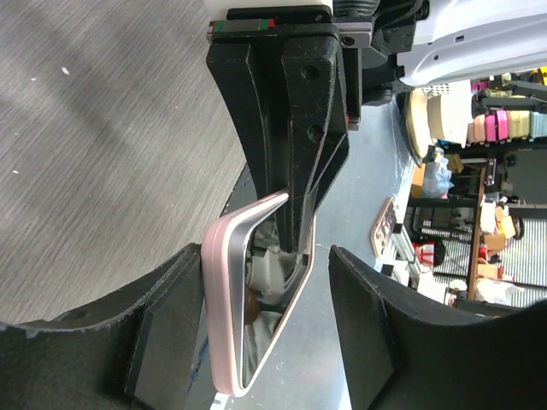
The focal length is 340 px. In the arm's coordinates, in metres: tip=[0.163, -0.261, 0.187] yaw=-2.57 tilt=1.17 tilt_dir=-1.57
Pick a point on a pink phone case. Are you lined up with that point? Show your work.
Pink phone case: pixel (217, 237)
Going straight down, the gripper lands at: (88, 231)
Offset right in the picture ≈ -0.028 m, after correcting for the viewing angle (in raw pixels, the point is right of the landing spot)
Offset up in the picture ≈ 0.006 m
Picture right, in the arm's axes = (cos(yaw), sin(yaw)) = (cos(-2.57), sin(-2.57)) = (-0.841, -0.541)
Picture up, in the arm's axes = (-sin(yaw), cos(yaw)) = (0.541, -0.841)
Move = offset right * picture right + offset up * picture up = -0.028 * (-0.841, -0.541) + 0.006 * (0.541, -0.841) = (0.027, 0.010) m
Target = tip + move = (0.163, -0.261) + (0.027, 0.010) = (0.190, -0.251) m
Length of the move = sqrt(0.027^2 + 0.010^2) = 0.029 m
Lined up (within 0.02 m)? 0.029 >= 0.02, so no
